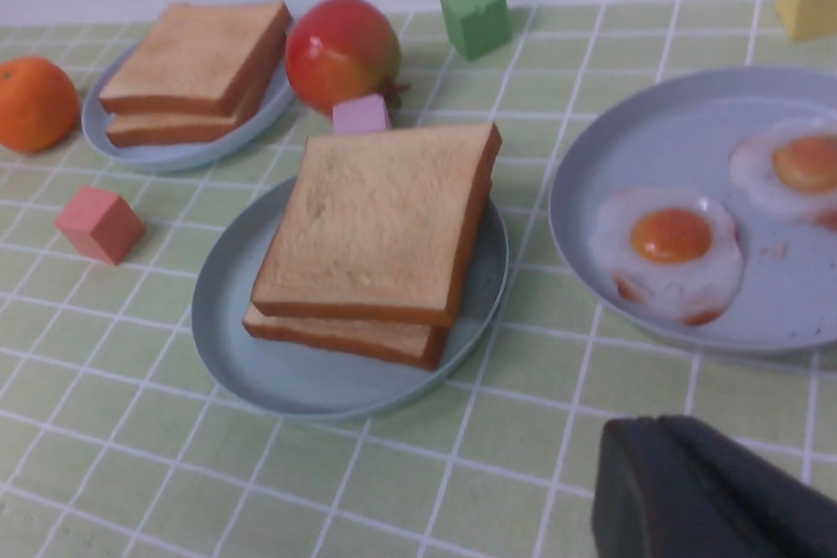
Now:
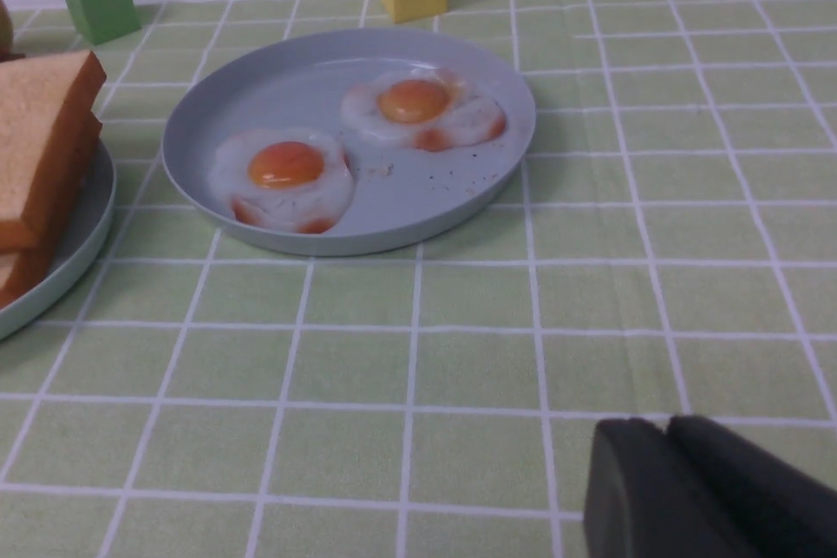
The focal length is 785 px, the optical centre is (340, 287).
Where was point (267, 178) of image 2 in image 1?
[650, 249]
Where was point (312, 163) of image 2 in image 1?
[700, 238]
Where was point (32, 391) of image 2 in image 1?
[445, 452]
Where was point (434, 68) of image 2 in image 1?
out of view
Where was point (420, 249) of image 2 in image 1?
[815, 357]
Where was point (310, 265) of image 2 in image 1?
[696, 358]
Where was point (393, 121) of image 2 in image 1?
[790, 188]
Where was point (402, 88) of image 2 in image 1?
[803, 148]
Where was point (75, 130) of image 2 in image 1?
[479, 206]
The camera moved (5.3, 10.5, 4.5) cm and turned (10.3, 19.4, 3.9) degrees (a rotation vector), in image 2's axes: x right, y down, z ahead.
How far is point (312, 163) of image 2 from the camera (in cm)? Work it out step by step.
In image 1: (700, 238)
Lens distortion: small
Corrected for the turn = (700, 238) rotated by (-10.3, -19.4, -3.9) degrees = (413, 365)
Shift in y = 365 - 163 = 202 px
Pixels from centre = 365 - 287 = 78 px
Depth = (focal length × move down - pixels from centre × move ahead) / shift = (785 × 10.5 - 78 × 4.5) / 202 = (8242.5 - 351) / 202 = 7891.5 / 202 = 39.1 cm
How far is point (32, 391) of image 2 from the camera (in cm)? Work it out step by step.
In image 1: (445, 452)
Lens distortion: small
Corrected for the turn = (445, 452) rotated by (-10.3, -19.4, -3.9) degrees = (191, 612)
Shift in y = 612 - 391 = 221 px
Pixels from centre = 612 - 287 = 325 px
Depth = (focal length × move down - pixels from centre × move ahead) / shift = (785 × 10.5 - 325 × 4.5) / 221 = (8242.5 - 1462.5) / 221 = 6780 / 221 = 30.7 cm
